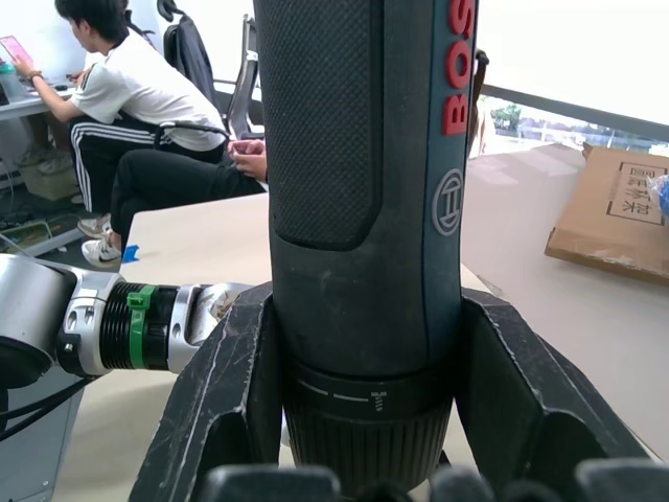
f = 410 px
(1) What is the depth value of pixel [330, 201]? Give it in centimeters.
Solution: 6.5 centimeters.
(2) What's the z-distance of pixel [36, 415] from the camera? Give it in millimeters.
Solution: 286 millimeters.
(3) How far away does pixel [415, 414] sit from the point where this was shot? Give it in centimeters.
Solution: 7.7 centimeters.
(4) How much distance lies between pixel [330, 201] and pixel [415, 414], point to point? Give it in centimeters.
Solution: 4.4 centimeters.
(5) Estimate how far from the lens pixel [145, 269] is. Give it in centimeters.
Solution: 51.7 centimeters.
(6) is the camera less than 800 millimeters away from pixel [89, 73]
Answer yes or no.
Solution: No.
